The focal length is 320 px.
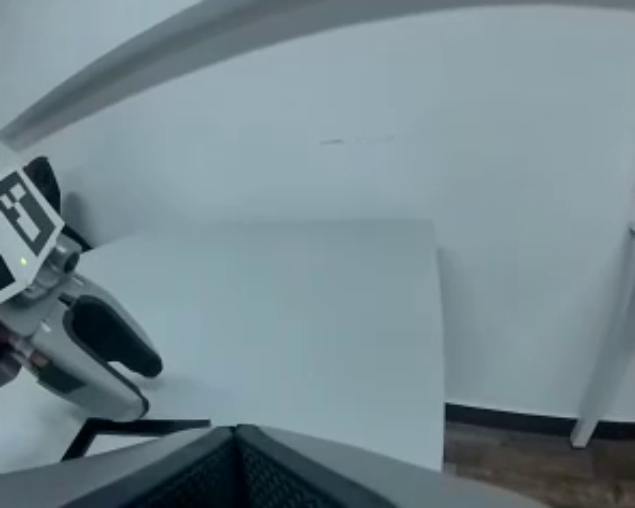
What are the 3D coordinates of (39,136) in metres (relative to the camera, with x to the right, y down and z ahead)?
(-1.621, -0.749, 1.457)

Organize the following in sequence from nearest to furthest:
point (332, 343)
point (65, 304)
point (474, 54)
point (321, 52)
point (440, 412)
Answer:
point (65, 304) < point (440, 412) < point (332, 343) < point (474, 54) < point (321, 52)

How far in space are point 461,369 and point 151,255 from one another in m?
1.047

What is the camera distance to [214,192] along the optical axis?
3.867ft

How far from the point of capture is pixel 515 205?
87.4cm

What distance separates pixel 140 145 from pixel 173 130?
8.05 inches

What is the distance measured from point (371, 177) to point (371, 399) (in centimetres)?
80.6

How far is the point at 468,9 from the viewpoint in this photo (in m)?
0.752

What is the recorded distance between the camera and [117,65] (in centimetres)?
110.5

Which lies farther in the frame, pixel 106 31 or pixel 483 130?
pixel 106 31

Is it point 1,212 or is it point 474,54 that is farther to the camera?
point 474,54

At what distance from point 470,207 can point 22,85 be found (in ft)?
7.024

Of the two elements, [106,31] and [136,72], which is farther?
[136,72]

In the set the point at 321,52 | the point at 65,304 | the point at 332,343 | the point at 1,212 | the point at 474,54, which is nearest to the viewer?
the point at 1,212

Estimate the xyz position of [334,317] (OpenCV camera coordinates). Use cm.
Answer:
(2.3, 8.0, 41.2)

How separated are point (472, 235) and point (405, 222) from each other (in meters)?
0.206

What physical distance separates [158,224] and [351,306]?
1183 millimetres

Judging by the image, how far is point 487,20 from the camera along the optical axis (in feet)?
2.450

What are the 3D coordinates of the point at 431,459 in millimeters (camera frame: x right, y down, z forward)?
(85, 140, 204)

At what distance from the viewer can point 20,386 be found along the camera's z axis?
260 mm

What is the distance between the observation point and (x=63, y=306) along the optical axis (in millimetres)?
183

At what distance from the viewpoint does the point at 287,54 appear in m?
0.939

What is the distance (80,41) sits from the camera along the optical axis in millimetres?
992
